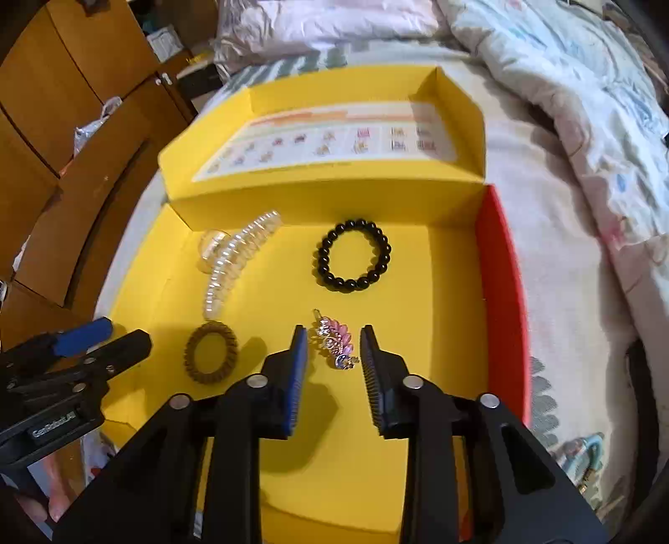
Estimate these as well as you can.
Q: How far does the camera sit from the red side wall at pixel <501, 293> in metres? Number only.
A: 0.140
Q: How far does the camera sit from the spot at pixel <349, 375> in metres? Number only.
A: 0.164
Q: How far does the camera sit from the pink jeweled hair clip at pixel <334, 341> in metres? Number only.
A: 0.169
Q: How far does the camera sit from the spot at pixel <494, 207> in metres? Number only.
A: 0.154
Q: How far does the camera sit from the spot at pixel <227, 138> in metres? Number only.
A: 0.325
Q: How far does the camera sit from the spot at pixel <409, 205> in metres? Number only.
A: 0.203
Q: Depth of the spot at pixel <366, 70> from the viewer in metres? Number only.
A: 0.310
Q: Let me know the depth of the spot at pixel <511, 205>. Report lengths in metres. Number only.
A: 0.204
